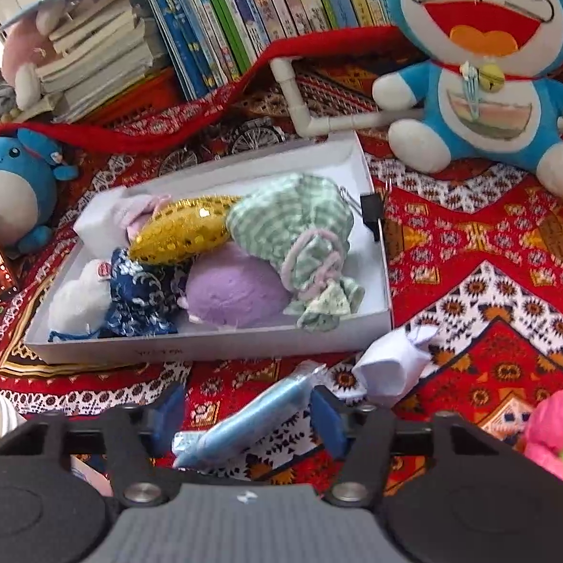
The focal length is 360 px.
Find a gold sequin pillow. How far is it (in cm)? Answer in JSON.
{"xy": [181, 229], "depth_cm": 22.8}
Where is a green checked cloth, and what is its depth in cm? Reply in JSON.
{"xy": [291, 220], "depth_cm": 20.0}
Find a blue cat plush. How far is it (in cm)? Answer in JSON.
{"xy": [486, 100], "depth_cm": 20.2}
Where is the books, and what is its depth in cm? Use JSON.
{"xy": [204, 43], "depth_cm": 35.6}
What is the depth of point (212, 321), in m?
0.218
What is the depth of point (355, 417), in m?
0.094
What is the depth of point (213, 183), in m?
0.375
